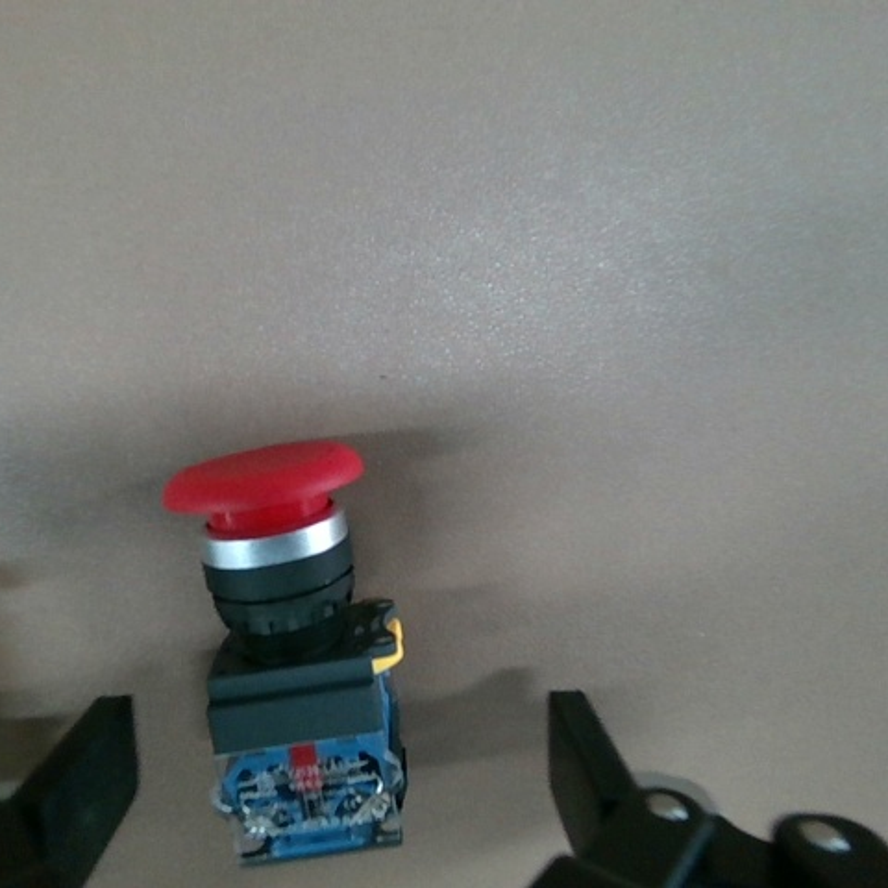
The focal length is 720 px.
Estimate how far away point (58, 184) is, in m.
0.15
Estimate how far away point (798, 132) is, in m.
0.15
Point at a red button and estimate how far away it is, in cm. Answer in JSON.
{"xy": [263, 491], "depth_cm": 13.5}
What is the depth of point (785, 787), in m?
0.17
